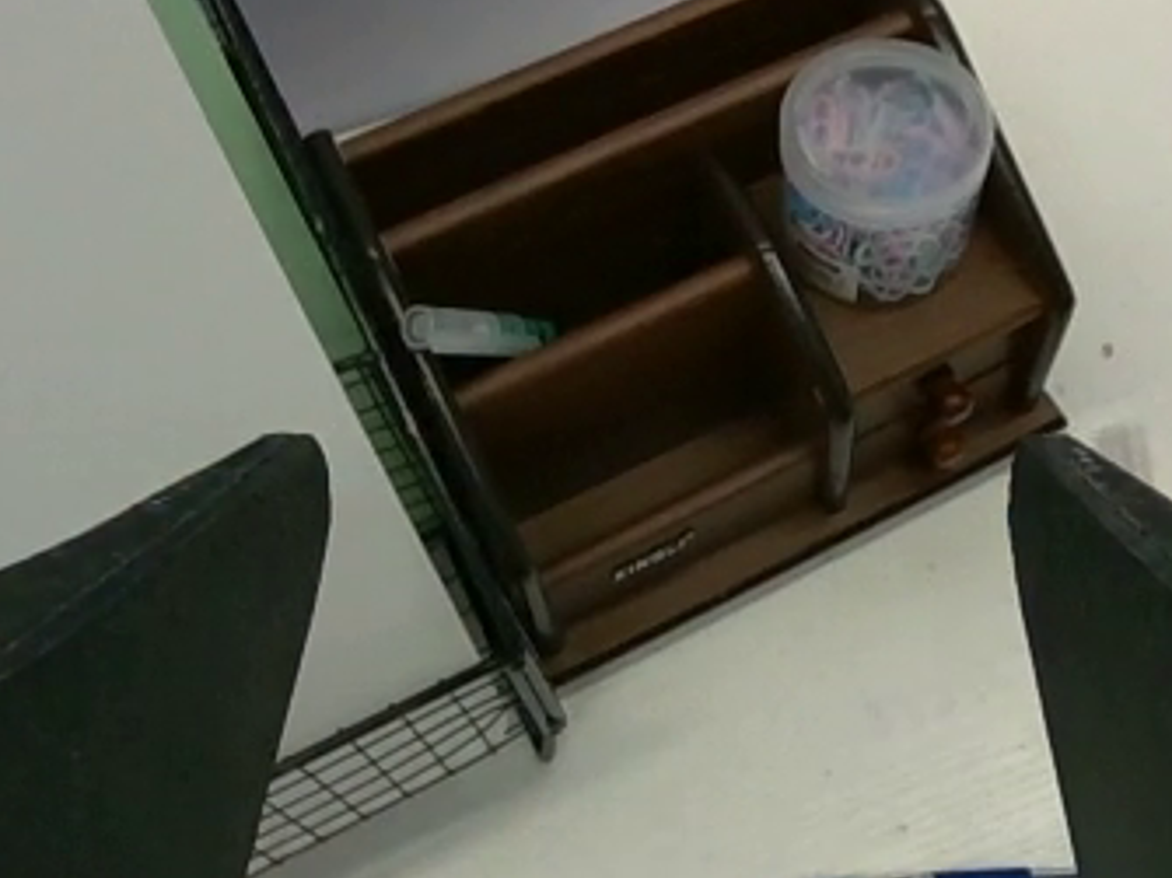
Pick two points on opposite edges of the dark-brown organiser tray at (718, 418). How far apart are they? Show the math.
Actual span ≈ 17.7 cm
Opposite edges: (602, 39), (834, 540)
Apparent span = √((834 − 602)² + (540 − 39)²) = 552 px
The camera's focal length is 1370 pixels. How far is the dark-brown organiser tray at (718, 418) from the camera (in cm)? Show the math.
Depth = focal length × actual span / apparent span = 1370 × 17.7 / 552 = 43.9 cm
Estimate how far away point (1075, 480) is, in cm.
12.6
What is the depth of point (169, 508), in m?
0.118
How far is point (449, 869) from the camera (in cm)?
41.5
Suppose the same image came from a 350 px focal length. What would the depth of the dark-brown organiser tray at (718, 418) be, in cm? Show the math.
Depth = focal length × actual span / apparent span = 350 × 17.7 / 552 = 11.2 cm
